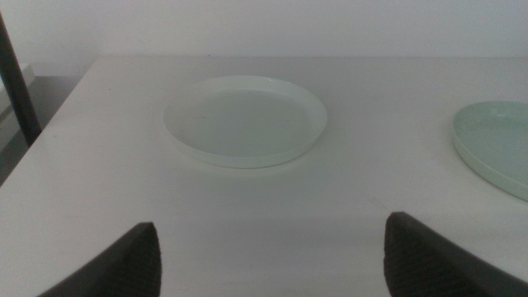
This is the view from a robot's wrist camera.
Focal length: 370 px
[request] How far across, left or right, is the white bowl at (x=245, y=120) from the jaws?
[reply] left by 0.025 m
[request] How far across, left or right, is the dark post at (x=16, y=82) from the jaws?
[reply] left by 0.249 m
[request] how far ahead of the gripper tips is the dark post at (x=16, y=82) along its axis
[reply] 0.271 m
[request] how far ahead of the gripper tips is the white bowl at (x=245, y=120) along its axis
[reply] 0.322 m
